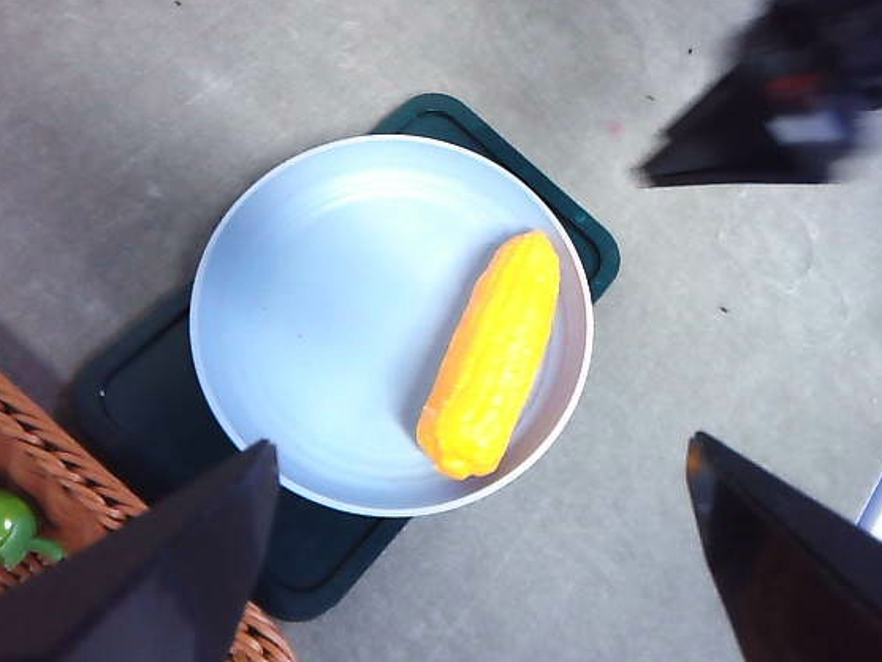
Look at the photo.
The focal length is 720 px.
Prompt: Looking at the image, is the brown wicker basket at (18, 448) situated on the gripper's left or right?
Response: left

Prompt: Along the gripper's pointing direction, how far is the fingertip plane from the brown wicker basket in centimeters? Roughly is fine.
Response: about 14 cm

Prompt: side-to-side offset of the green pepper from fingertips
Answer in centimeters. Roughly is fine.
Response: left by 19 cm

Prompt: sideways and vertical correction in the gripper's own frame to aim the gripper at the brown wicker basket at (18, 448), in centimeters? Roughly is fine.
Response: left by 19 cm, down by 9 cm

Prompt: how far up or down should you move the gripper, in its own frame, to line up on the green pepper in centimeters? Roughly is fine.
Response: down by 12 cm

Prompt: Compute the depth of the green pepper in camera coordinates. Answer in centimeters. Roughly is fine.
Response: about 28 cm

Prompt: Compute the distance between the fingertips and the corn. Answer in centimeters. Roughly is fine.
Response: about 22 cm

